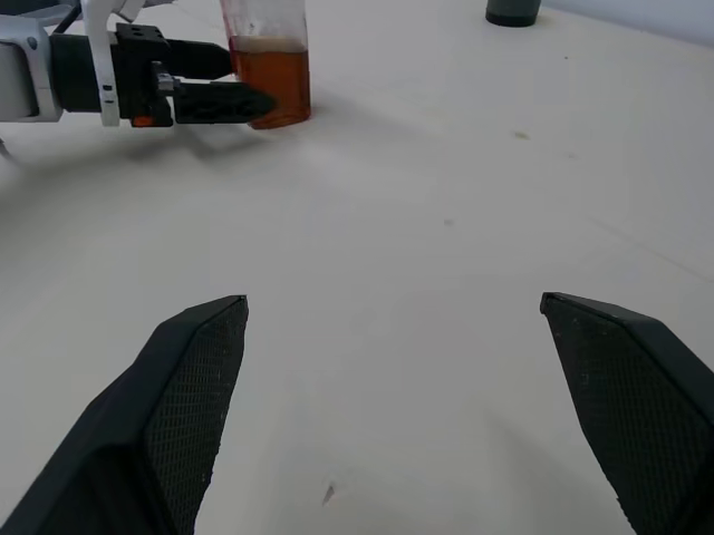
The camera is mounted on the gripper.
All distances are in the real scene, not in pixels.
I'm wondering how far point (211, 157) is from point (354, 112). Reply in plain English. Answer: Taking depth into account, point (354, 112) and point (211, 157) are 134 millimetres apart.
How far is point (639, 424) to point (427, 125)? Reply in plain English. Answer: Measured in 3D, the distance from point (639, 424) to point (427, 125) is 338 millimetres.
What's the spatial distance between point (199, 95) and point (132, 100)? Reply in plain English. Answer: In the real scene, point (199, 95) and point (132, 100) are separated by 48 millimetres, point to point.
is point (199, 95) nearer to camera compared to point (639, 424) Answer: No
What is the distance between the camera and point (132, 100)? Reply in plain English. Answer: From where the picture was taken, point (132, 100) is about 312 millimetres away.
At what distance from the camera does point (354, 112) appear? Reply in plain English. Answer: The camera is separated from point (354, 112) by 393 millimetres.
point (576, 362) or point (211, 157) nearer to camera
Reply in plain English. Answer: Of the two, point (576, 362) and point (211, 157), the one nearest the camera is point (576, 362).
